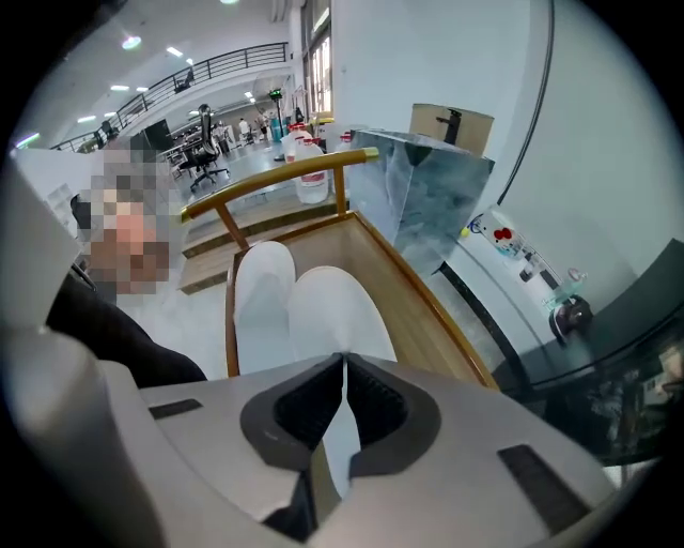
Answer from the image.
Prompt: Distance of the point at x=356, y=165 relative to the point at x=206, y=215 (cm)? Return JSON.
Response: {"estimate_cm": 168.4}

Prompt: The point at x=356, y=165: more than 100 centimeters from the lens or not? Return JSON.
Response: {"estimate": false}

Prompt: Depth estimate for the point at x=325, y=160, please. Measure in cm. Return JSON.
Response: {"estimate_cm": 26.2}

